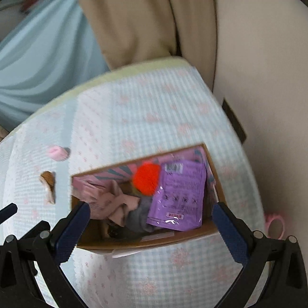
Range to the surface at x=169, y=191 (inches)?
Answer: 11.3 in
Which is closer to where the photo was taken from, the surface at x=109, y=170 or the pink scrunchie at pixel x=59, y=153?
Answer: the surface at x=109, y=170
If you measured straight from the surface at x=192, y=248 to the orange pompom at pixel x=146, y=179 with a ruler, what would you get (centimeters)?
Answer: 19.8 cm
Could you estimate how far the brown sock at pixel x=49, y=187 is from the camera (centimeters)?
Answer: 40.4 cm
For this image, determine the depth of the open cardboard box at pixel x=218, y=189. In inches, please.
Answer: 9.5 in
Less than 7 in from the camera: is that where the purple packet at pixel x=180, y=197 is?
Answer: no
